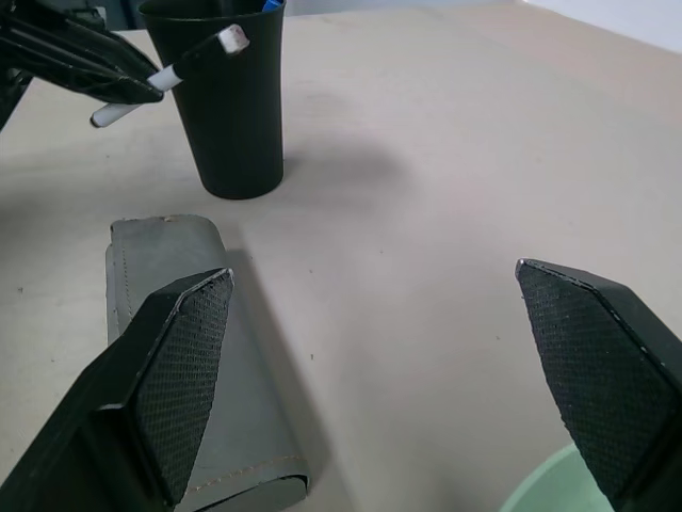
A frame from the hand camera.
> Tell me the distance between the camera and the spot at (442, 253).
Looks like 25.1 cm.
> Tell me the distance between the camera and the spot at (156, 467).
Looks like 6.3 cm.
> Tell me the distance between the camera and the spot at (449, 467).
Looks like 15.9 cm.
